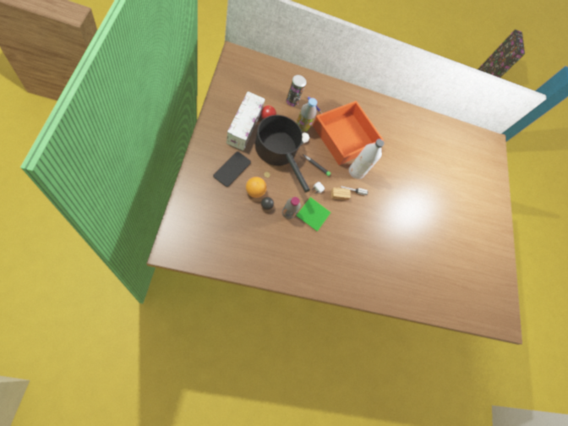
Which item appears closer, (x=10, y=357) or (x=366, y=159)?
(x=366, y=159)

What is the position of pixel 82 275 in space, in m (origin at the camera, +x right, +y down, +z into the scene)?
(-1.035, 0.324, 2.018)

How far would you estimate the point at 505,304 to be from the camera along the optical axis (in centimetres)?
142.4

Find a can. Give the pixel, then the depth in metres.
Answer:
[296,90], 1.470 metres

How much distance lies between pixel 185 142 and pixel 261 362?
1.241 metres

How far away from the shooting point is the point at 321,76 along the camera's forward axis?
5.451 ft

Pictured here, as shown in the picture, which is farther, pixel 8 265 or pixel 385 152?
pixel 8 265

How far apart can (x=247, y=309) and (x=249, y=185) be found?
3.360ft

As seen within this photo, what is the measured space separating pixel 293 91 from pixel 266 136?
0.209 meters

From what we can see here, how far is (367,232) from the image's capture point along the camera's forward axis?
4.644ft

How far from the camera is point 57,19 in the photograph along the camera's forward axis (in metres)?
1.767

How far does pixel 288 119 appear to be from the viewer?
4.683 feet

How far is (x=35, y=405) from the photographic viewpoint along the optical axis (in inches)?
70.04

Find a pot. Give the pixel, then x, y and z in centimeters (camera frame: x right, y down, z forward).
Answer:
(281, 141), at (-0.9, -28.3, 148.3)

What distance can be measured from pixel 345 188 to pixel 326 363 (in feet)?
3.740

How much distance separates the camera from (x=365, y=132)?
1.591 m

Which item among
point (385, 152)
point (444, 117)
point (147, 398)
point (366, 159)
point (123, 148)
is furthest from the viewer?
point (147, 398)

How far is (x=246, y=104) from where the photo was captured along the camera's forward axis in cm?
142.6

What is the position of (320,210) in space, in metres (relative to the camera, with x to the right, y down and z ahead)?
(0.141, -0.012, 1.405)

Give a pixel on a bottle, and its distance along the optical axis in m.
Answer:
(307, 115), 1.412 m
